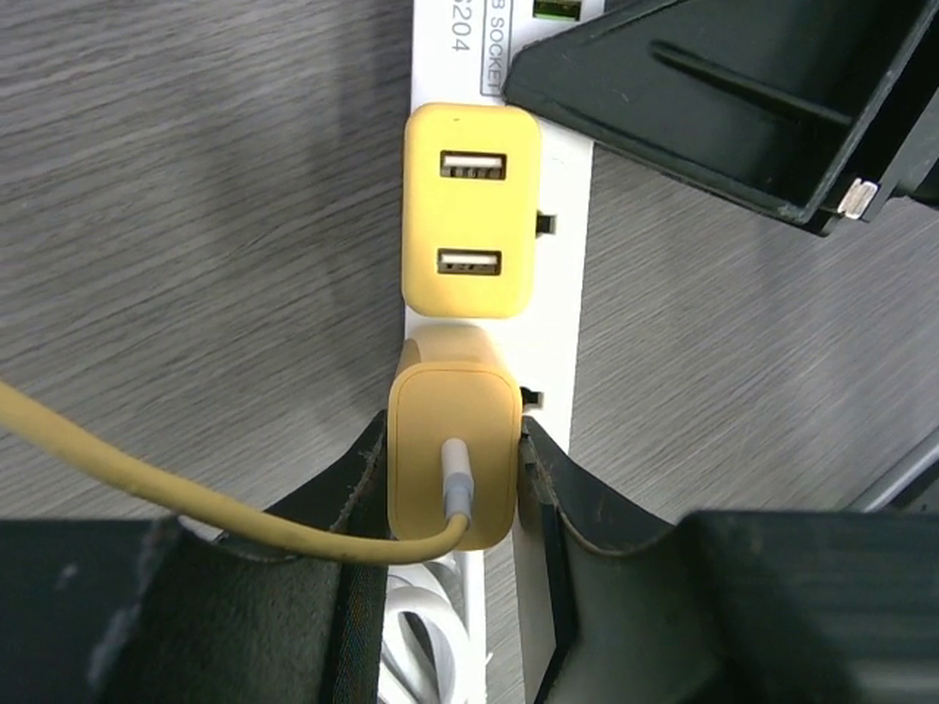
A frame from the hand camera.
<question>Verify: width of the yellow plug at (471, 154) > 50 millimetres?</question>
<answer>No</answer>
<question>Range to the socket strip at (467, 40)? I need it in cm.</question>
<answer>14.4 centimetres</answer>
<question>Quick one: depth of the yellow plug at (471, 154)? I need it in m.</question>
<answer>0.127 metres</answer>
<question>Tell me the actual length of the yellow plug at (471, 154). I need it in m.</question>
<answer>0.047 metres</answer>
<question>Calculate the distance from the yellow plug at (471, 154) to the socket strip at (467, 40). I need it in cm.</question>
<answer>3.9 centimetres</answer>
